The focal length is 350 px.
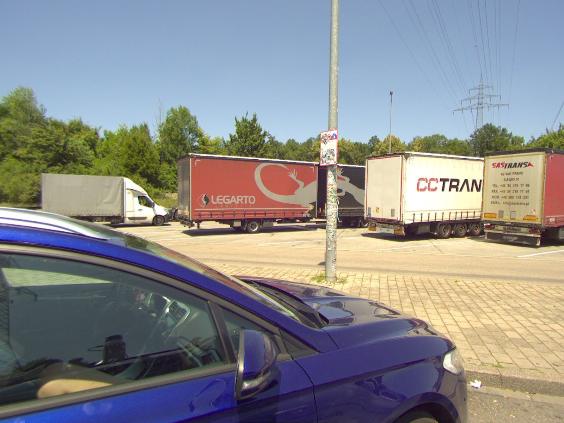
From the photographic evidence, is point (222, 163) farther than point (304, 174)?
No

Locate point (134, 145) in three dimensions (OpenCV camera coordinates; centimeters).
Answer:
(-1582, -686, 3752)

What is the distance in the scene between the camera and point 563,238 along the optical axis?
15631mm

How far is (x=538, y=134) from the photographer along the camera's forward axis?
38.2m

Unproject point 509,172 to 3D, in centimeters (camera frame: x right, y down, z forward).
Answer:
(997, -164, 1514)

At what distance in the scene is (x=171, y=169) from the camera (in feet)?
134

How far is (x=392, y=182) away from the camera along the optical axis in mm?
16108

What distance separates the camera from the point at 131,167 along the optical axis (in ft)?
122

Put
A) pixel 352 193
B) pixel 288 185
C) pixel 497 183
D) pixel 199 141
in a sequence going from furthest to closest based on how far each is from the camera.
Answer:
pixel 199 141 > pixel 352 193 > pixel 288 185 > pixel 497 183

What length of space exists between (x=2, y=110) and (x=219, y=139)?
88.3 ft

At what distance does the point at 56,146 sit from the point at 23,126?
10.2 metres

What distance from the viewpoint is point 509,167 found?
1514 cm

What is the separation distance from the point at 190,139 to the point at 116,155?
27.4 ft

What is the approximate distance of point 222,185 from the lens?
59.7ft

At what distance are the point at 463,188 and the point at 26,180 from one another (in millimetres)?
32727

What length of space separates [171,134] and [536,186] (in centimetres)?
3582

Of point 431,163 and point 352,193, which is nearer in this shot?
point 431,163

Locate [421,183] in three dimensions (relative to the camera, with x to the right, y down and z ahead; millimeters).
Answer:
(6598, -1285, 16402)

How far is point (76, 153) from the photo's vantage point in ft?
131

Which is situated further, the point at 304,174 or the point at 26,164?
the point at 26,164

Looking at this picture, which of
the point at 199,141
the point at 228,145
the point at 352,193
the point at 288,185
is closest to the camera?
the point at 288,185

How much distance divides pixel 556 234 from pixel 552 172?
2.73 metres

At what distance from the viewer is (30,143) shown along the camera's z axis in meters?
36.9
